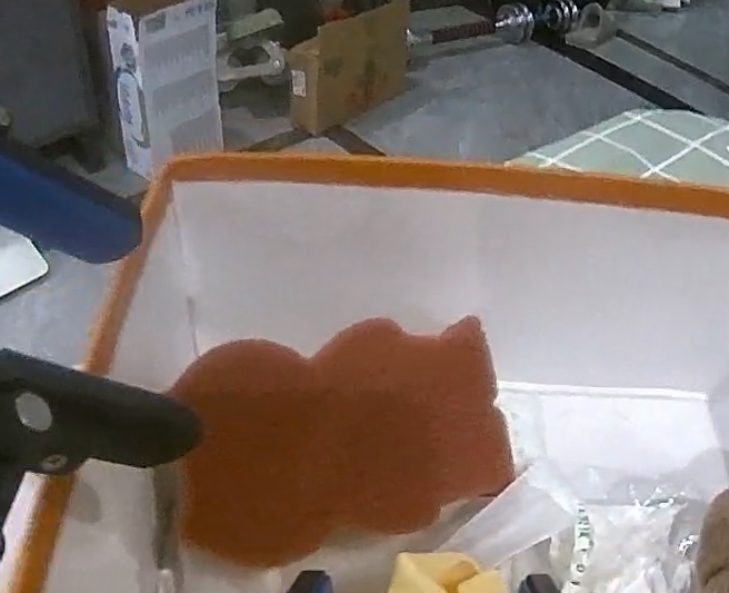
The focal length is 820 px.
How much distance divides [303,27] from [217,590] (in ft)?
5.918

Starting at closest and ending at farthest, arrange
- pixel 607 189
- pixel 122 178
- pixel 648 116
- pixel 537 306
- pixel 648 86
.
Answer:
1. pixel 607 189
2. pixel 537 306
3. pixel 648 116
4. pixel 122 178
5. pixel 648 86

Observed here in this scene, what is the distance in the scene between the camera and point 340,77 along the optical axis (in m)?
1.826

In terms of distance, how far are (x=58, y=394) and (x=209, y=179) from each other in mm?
171

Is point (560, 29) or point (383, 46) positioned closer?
point (383, 46)

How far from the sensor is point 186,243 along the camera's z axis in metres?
0.302

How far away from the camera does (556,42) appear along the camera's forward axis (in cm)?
230.1

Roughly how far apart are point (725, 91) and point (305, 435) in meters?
2.255

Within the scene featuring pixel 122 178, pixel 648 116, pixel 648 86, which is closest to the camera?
pixel 648 116

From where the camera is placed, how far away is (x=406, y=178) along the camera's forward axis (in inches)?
11.42

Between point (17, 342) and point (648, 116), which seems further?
point (17, 342)

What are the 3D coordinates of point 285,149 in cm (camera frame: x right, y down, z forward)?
(-17.6, -32.5, 181.8)

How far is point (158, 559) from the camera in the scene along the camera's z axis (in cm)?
25.8

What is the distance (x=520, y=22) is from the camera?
225.1 cm

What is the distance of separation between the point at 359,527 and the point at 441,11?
7.405 ft

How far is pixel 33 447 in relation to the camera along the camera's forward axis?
0.118m

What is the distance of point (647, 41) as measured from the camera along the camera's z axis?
7.828ft

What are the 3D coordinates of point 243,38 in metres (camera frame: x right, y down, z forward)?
(-0.284, -0.602, 1.864)

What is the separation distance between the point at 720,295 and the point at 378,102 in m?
1.701

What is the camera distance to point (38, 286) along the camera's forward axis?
1477mm

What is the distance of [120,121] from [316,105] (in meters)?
0.429

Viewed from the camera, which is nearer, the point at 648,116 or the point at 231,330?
the point at 231,330

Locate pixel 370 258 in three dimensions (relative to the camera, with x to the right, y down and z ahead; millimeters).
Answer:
(2, -14, 311)
